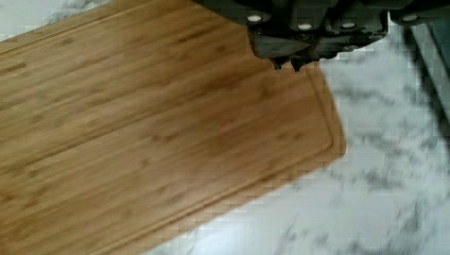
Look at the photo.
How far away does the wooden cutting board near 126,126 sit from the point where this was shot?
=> Approx. 383 millimeters.
